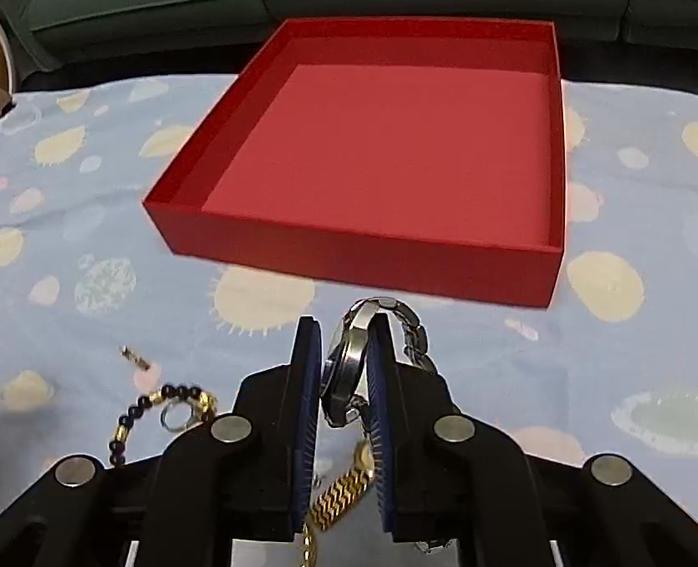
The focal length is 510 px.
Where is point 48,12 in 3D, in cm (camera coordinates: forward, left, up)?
(100.8, 77.7, 65.8)

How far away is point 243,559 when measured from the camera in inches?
8.26

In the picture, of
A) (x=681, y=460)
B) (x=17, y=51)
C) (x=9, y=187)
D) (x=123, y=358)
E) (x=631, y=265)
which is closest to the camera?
(x=681, y=460)

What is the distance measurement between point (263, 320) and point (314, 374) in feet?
0.624

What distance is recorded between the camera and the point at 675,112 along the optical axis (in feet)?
1.094

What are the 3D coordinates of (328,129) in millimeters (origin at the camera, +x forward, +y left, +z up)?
(390, 16, 121)

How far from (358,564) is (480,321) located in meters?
0.138

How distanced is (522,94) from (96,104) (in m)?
0.431

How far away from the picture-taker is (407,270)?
0.877 feet

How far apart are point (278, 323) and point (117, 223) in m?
0.169

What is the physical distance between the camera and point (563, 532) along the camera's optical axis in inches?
2.76

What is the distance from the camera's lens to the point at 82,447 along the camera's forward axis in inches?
9.94

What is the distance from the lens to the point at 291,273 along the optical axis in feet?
0.997

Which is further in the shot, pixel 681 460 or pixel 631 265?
pixel 631 265

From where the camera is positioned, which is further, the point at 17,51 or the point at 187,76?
the point at 17,51

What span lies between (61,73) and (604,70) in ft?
5.114

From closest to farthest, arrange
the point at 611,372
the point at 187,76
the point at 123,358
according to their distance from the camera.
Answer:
the point at 611,372 < the point at 123,358 < the point at 187,76

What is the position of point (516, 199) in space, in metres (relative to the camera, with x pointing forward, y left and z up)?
(0.312, -0.107, 0.052)

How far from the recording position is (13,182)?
1.397 feet

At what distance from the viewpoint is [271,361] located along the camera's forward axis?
0.273 meters

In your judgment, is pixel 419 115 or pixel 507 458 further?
pixel 419 115

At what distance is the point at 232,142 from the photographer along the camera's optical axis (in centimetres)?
37.7

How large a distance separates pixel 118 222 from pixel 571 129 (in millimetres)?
350
